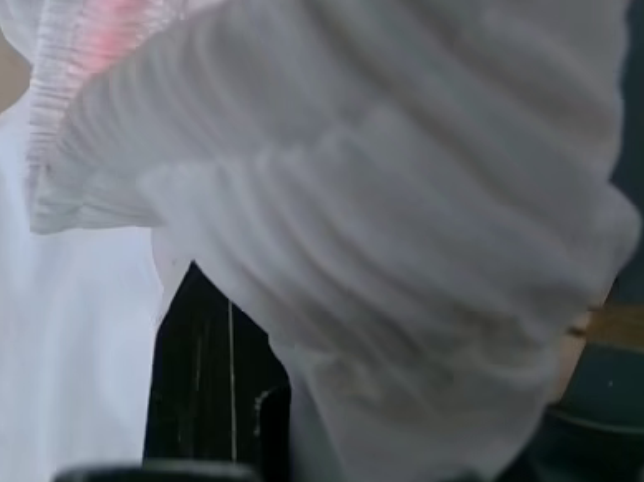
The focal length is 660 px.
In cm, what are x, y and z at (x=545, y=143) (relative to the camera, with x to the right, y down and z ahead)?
(3.2, -1.4, 9.8)

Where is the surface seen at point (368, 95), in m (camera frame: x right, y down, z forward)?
(0.006, -0.020, 0.089)

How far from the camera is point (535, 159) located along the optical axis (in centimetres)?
9.7

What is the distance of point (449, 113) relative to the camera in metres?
0.09

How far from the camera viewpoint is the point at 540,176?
0.10 m

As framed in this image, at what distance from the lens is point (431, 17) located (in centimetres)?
9.0

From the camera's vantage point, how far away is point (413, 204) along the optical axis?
91 millimetres

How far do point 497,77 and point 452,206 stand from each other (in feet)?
0.07

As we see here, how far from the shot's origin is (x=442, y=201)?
92 mm

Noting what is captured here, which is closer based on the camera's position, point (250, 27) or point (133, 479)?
point (133, 479)

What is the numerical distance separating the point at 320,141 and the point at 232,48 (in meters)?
0.02

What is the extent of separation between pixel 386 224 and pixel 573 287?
0.03 meters

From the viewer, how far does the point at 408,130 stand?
0.296ft

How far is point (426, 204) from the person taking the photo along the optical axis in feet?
0.30

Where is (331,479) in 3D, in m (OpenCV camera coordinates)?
(0.001, 0.026, 0.076)

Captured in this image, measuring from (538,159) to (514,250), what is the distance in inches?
0.54

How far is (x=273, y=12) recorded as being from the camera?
8.8 centimetres

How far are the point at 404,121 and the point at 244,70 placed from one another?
0.02m

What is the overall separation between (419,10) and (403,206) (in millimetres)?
27
